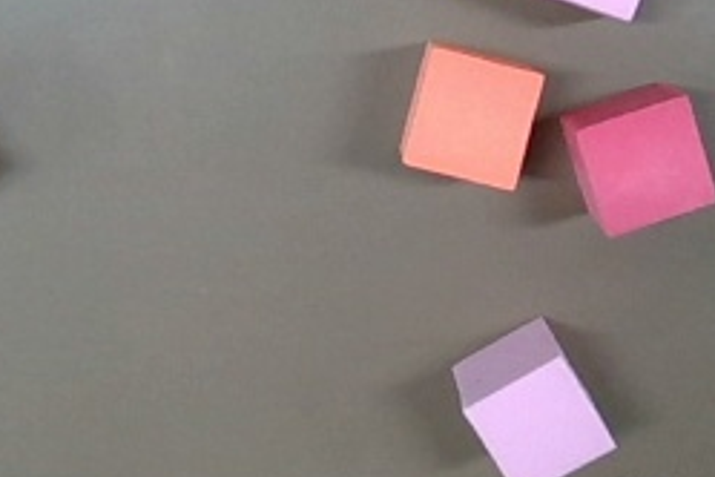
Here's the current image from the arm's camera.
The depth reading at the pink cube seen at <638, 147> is 57.1 cm.
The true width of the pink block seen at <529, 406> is 5.9 cm.
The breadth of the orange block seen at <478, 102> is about 6.2 cm.
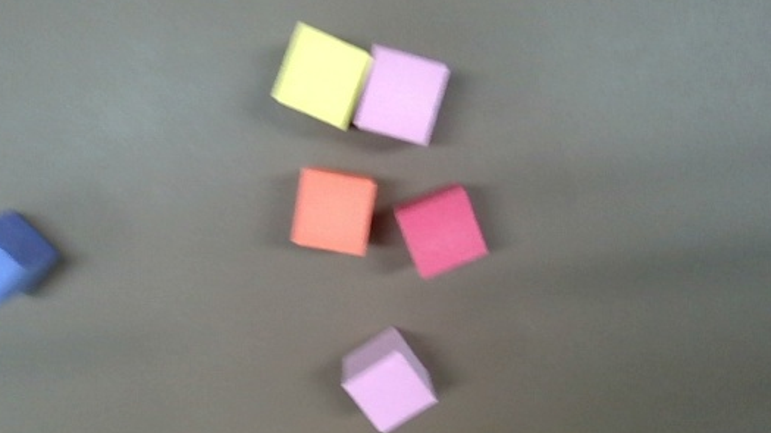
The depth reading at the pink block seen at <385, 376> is 50.6 cm.
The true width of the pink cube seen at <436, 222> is 5.9 cm.
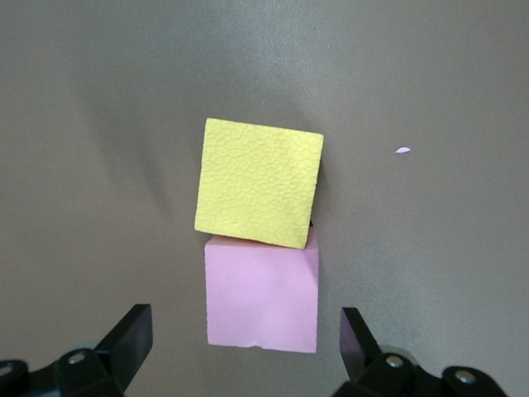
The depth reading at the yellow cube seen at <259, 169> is 16.5 cm.
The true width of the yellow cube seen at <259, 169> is 5.9 cm.
